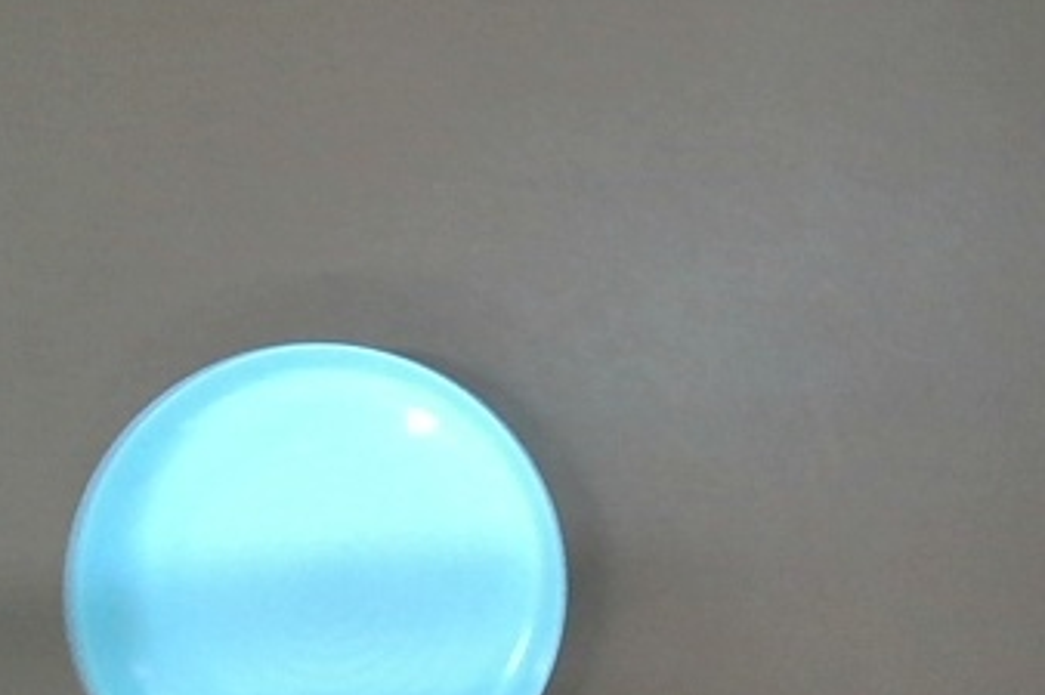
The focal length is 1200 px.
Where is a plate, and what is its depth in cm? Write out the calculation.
Position in the image: (313, 576)
Opposite edges: (66, 588), (564, 588)
Apparent span = 564 - 66 = 498 px
Physical span ~ 18.7 cm
Depth = focal length * physical span / apparent span = 1200 * 18.7 / 498 = 45.1 cm
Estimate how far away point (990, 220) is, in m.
0.484
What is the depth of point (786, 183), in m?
0.480
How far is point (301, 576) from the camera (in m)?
0.465
